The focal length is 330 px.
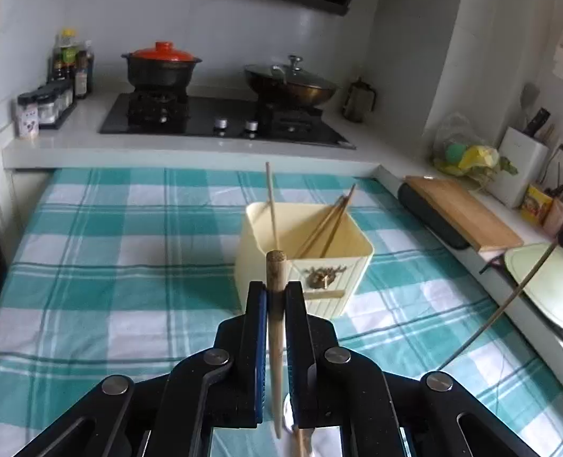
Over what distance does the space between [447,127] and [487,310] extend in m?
0.699

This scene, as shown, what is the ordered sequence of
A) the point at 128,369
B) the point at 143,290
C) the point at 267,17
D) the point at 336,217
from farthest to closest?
1. the point at 267,17
2. the point at 336,217
3. the point at 143,290
4. the point at 128,369

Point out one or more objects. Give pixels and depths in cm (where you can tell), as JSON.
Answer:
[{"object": "wooden chopstick", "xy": [277, 335]}, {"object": "cream holder", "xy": [304, 265], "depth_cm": 39.1}, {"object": "stove", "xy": [222, 117]}, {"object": "teal checked tablecloth", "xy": [105, 281], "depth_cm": 43.7}]

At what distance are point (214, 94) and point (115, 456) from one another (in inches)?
52.28

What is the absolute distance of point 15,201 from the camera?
64.1 cm

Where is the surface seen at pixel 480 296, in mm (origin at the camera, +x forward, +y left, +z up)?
(597, -424, -151)

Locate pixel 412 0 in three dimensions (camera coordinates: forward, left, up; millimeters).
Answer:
(972, -521, 873)

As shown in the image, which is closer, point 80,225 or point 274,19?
point 80,225

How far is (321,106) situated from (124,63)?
85.5cm

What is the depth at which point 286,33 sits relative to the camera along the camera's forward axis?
1157mm

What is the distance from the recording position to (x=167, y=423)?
5.0 centimetres

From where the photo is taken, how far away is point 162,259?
509 mm

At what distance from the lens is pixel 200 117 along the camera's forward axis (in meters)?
0.948

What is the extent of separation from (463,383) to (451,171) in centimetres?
77.6

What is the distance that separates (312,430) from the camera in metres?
0.326

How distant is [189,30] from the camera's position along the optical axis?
3.396ft

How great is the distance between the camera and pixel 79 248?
474 mm

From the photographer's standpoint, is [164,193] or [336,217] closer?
[336,217]
